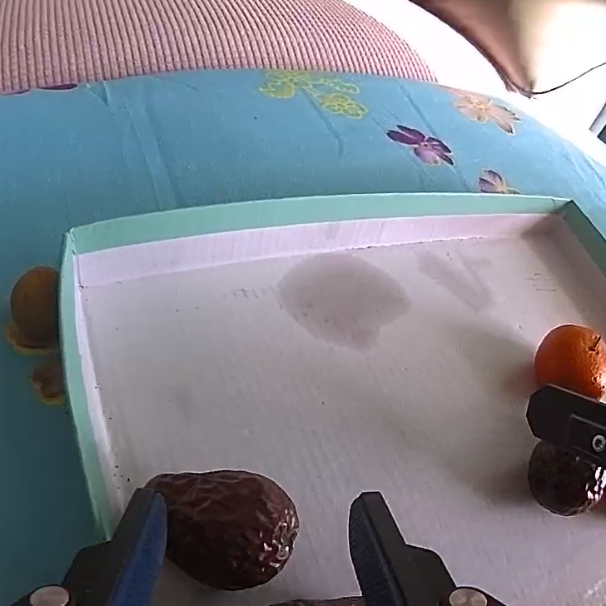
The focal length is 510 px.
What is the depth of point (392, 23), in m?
0.450
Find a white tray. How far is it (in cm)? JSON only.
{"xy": [329, 346], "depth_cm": 19.9}
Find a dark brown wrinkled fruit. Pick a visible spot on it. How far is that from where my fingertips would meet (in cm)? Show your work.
Where the fingertips would meet: pixel (252, 501), depth ≈ 13.1 cm
Dark brown wrinkled fruit: pixel (232, 530), depth ≈ 12.8 cm
Forward = object depth - fingertip depth = 12.8 - 13.1 = -0.3 cm
Right of the fingertips ≈ -0.5 cm
Down from the fingertips ≈ 0.7 cm
Distance = √(forward² + right² + down²) = √((-0.3)² + (-0.5)² + 0.7²) = 0.9 cm
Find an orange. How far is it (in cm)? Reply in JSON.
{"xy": [574, 357], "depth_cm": 18.5}
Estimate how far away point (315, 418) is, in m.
0.181
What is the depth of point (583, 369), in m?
0.183
